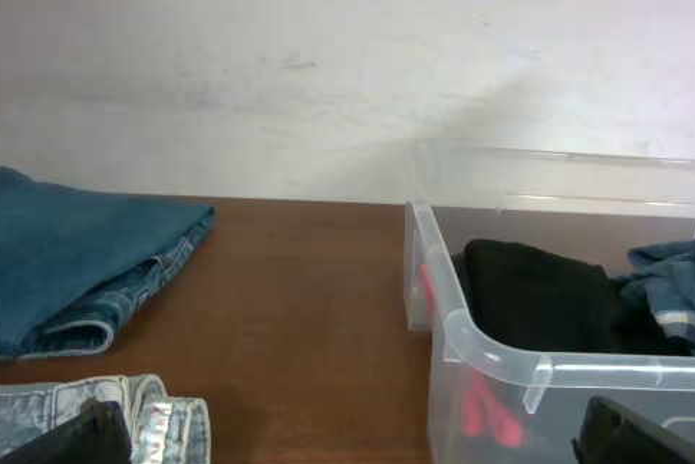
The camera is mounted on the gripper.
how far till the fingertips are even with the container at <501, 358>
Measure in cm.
7.1 cm
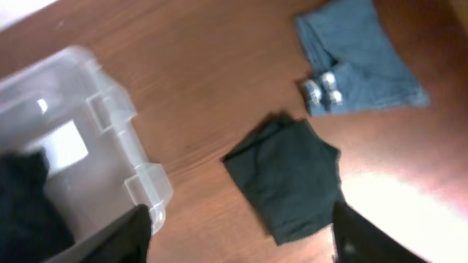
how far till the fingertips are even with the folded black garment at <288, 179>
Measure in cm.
26.9 cm
